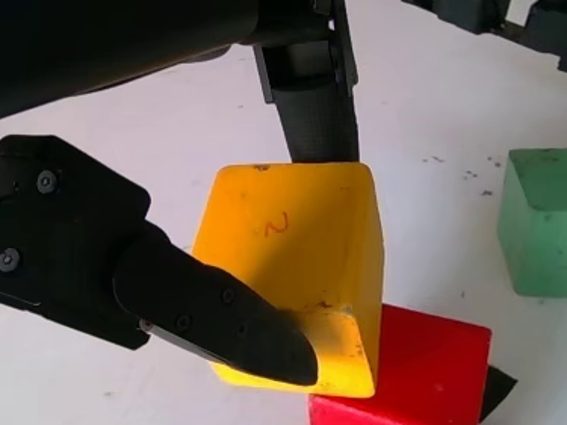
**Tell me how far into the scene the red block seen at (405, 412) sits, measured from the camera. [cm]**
18.7

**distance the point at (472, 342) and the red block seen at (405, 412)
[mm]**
35

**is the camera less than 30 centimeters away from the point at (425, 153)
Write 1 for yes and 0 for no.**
0

